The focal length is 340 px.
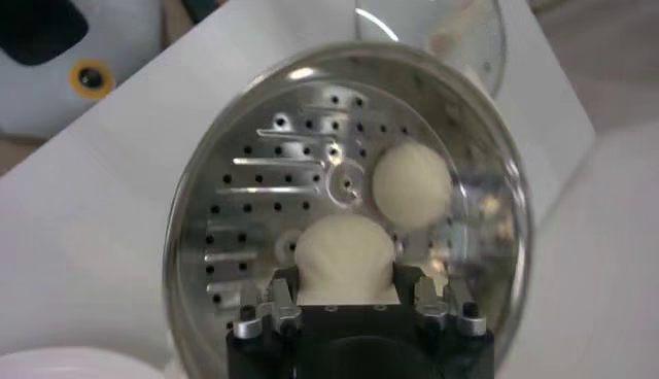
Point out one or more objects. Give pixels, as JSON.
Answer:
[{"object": "baozi", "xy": [346, 260]}]

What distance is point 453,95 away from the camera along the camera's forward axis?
283 millimetres

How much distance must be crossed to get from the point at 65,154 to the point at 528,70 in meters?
0.703

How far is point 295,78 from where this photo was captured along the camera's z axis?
271mm

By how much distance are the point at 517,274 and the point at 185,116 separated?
383mm

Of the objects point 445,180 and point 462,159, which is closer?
point 445,180

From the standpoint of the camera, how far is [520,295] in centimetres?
30.3

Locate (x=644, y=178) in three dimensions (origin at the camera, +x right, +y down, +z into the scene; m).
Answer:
(0.528, -0.029, 0.568)

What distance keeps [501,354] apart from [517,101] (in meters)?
0.465

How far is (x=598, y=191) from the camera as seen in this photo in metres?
0.607

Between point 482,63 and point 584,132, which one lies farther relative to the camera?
point 584,132

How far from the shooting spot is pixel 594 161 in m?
0.662

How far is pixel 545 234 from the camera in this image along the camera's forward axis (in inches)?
24.31

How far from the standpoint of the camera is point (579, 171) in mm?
667

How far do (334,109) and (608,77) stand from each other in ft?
2.875

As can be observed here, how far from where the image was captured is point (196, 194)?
0.247 meters

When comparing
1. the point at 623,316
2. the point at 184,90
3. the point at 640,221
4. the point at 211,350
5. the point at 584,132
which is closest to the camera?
the point at 211,350

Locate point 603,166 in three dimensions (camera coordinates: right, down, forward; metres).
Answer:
(0.518, -0.056, 0.639)
